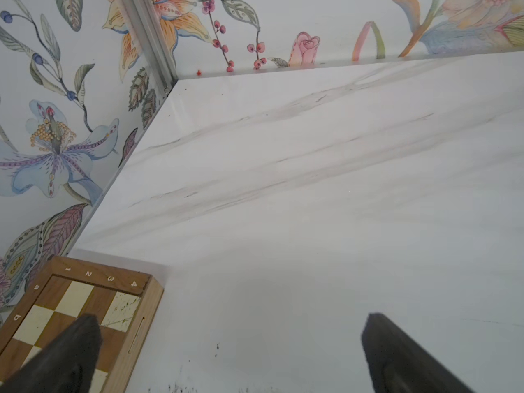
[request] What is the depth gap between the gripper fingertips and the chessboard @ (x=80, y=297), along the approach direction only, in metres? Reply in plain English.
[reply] The chessboard @ (x=80, y=297) is 0.113 m ahead.
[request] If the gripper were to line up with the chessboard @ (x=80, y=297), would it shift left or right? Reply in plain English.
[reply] That's left.
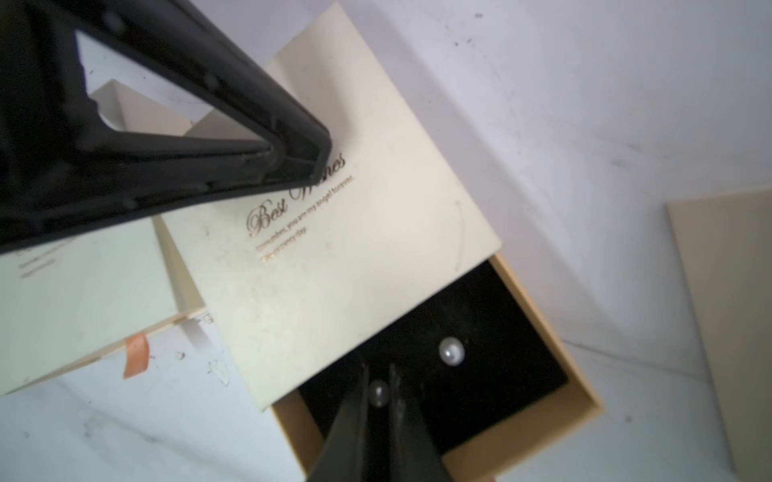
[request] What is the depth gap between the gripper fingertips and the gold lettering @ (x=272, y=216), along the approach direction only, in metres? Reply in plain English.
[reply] The gold lettering @ (x=272, y=216) is 0.020 m ahead.
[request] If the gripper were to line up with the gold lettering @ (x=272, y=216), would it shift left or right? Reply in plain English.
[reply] That's left.
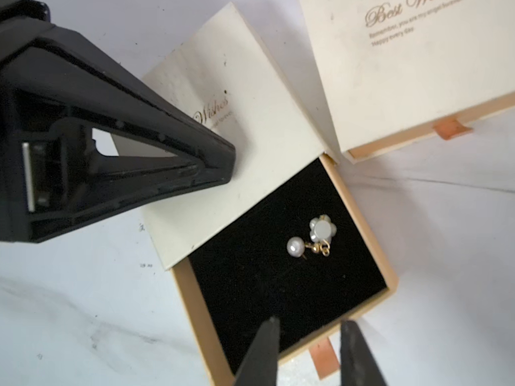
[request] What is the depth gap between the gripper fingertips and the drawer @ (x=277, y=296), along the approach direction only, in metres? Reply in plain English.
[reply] The drawer @ (x=277, y=296) is 0.049 m ahead.
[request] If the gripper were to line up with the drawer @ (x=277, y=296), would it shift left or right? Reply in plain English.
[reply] That's left.
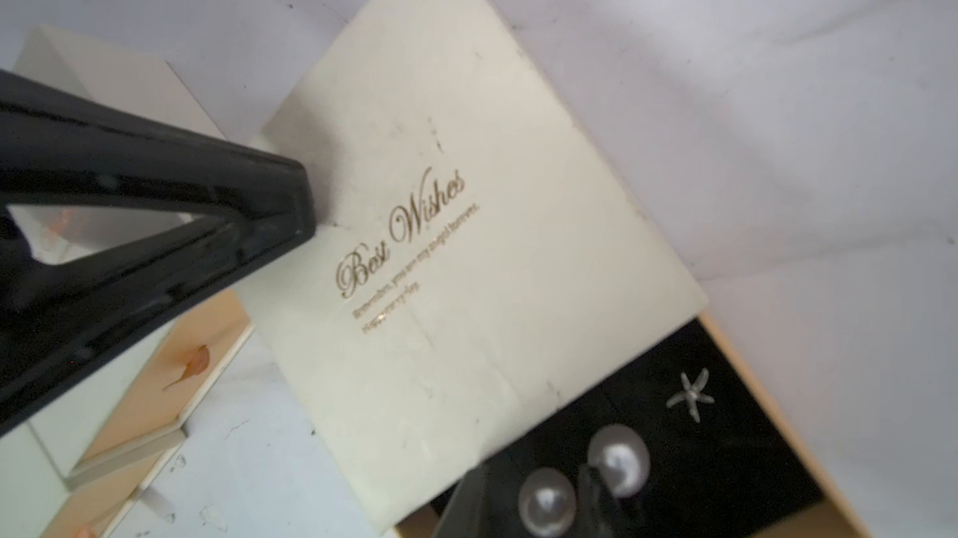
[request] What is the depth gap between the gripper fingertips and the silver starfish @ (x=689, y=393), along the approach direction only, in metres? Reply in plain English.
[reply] The silver starfish @ (x=689, y=393) is 0.011 m ahead.
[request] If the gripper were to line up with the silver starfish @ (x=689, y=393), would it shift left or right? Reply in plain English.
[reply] That's right.
